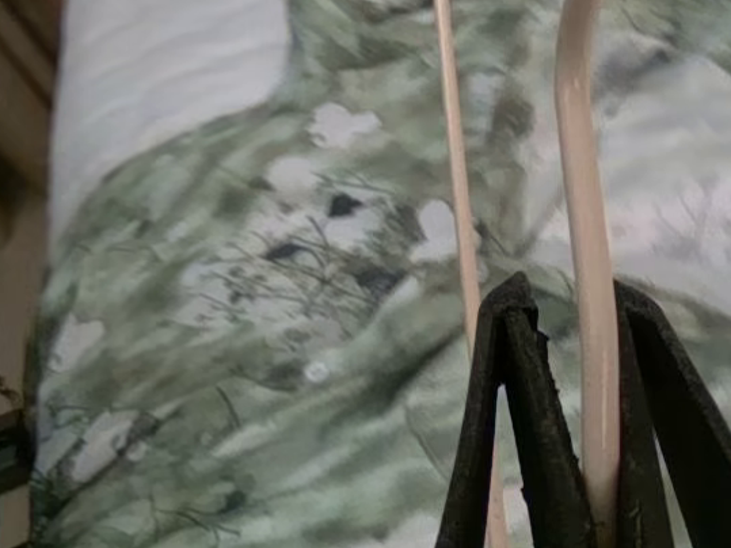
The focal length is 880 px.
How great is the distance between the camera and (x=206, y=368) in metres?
0.471

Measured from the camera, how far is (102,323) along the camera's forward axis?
1.784 feet

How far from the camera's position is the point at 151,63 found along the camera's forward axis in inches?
28.72

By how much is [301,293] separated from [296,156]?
10.9 cm

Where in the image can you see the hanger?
(587,187)

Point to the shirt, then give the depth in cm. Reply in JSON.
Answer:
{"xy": [719, 201], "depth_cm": 42.3}

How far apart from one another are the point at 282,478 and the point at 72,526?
11.3 centimetres

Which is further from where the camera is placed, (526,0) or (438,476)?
(526,0)

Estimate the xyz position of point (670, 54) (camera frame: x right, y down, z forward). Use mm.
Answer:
(181, -131, 505)

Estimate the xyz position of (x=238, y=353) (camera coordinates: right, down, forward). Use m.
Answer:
(-0.066, 0.042, 0.471)

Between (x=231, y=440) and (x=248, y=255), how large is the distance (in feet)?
0.443

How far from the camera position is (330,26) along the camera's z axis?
60.7cm

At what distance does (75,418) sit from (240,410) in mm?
111

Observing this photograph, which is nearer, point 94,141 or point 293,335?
point 293,335

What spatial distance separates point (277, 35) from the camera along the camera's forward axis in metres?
0.700

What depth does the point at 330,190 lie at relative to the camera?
1.758 feet

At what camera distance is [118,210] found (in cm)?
60.6

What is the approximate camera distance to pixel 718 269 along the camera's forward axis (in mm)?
398
